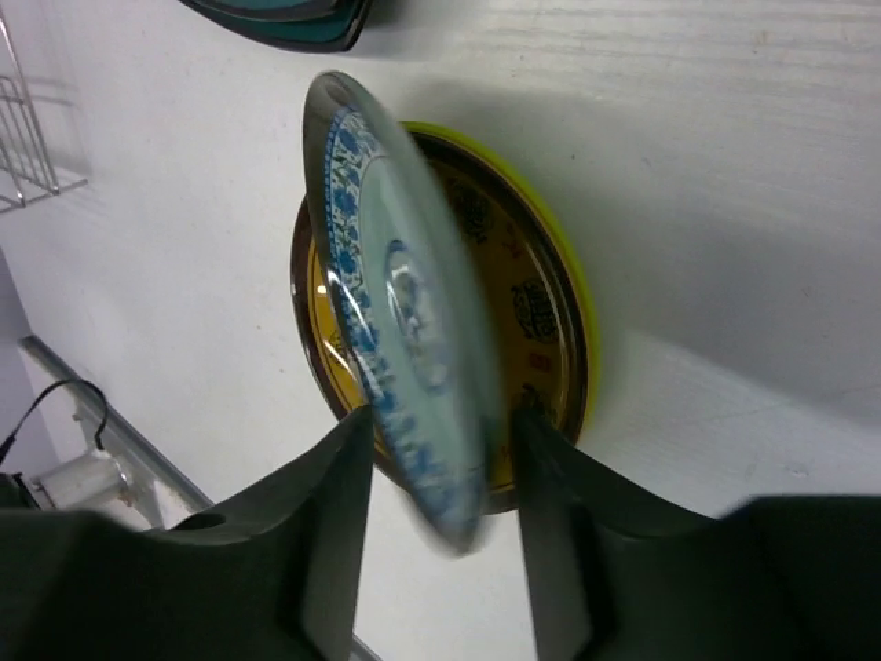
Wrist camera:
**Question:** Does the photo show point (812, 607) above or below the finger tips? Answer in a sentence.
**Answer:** Point (812, 607) appears below the finger tips in the photo.

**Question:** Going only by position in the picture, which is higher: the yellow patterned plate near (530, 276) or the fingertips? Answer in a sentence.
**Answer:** The yellow patterned plate near (530, 276) is higher in the picture.

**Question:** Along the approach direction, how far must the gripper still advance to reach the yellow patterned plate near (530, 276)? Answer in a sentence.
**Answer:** Along the tool axis, the yellow patterned plate near (530, 276) sits beyond the tool tip by 0.052 metres.

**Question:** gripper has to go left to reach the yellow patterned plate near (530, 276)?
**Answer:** nope

